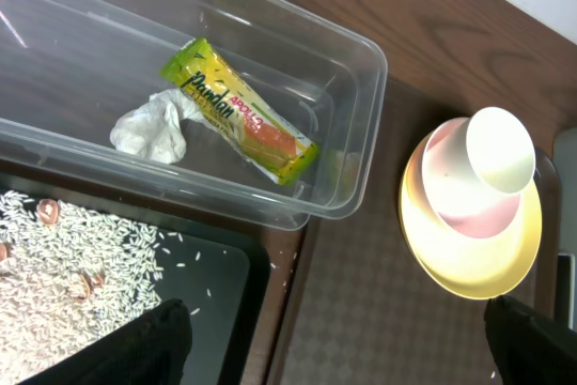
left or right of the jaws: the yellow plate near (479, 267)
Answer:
My answer: right.
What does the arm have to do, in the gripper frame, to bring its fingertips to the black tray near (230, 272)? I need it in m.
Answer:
In the end effector's own frame, reaching the black tray near (230, 272) takes a move of 0.088m left, 0.113m down and 0.158m forward.
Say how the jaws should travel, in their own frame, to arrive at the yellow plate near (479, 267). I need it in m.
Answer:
It's 0.154m right, 0.165m down and 0.230m forward in the gripper's frame.
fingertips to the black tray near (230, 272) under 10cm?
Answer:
No
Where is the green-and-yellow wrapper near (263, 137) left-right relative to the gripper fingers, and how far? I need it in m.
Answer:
0.062m left, approximately.
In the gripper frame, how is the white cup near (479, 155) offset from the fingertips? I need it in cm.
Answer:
Using the gripper's own axes, the move from the fingertips to the white cup near (479, 155) is 12.2cm right, 2.9cm down and 20.9cm forward.
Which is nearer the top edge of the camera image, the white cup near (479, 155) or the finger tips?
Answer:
The white cup near (479, 155) is nearer the top of the camera image than the finger tips.
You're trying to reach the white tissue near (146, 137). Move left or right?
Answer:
Pretty sure it's left.
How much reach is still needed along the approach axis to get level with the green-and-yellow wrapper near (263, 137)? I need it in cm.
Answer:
21.8cm from the fingertips.
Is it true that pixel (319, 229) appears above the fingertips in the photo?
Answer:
Yes.
